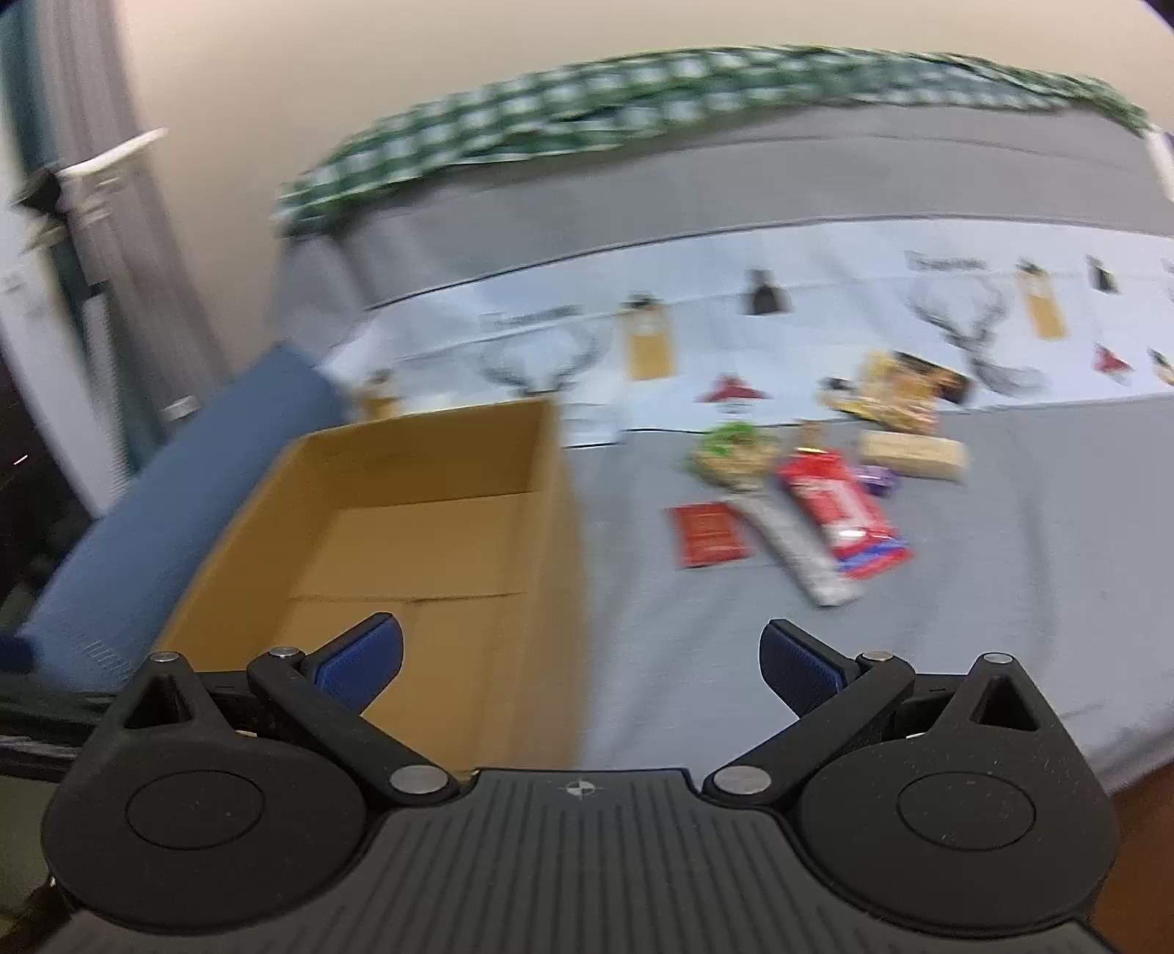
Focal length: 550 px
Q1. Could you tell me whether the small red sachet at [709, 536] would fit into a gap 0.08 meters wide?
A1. yes

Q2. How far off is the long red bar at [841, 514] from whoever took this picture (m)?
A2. around 0.435 meters

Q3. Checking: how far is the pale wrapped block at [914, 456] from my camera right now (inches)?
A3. around 18.4 inches

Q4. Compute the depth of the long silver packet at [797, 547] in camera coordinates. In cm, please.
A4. around 44.0 centimeters

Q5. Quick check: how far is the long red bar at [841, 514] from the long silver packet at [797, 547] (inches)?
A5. around 1.9 inches

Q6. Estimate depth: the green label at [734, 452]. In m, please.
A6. around 0.532 meters

